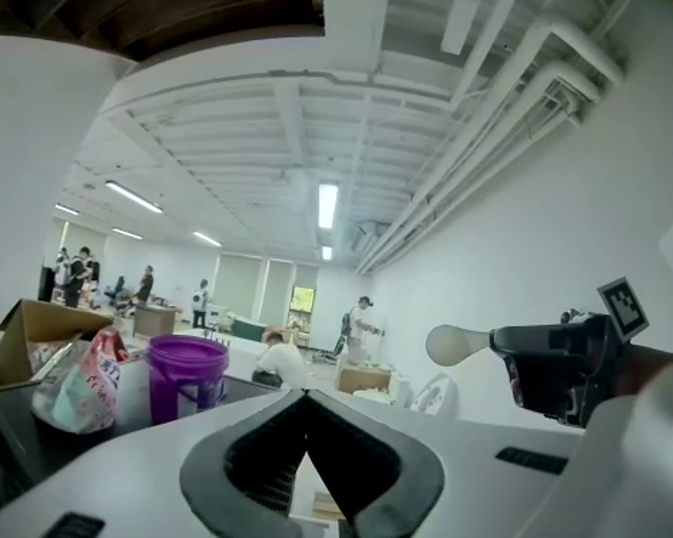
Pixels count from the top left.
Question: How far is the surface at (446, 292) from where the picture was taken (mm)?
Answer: 2175

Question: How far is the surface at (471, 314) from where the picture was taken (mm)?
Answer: 1685

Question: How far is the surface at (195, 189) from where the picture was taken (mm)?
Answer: 2727

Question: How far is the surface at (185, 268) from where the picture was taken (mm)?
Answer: 4015

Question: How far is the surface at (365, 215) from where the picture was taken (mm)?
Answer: 3337

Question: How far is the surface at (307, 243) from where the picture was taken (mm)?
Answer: 4889

